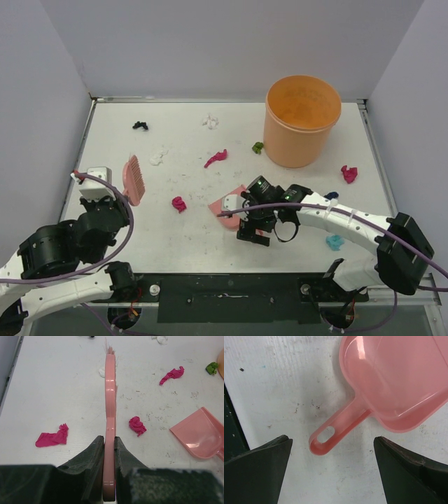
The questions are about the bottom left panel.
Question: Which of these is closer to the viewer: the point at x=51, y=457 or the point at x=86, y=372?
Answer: The point at x=51, y=457 is nearer.

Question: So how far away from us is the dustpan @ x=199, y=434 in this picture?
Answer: The dustpan @ x=199, y=434 sits about 0.450 meters away.

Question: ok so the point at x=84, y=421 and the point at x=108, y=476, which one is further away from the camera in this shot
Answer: The point at x=84, y=421 is farther.

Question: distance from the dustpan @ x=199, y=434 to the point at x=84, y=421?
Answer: It's about 0.349 meters.

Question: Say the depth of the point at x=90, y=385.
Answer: Somewhere near 0.480 meters.

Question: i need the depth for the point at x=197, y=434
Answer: Roughly 0.450 meters.

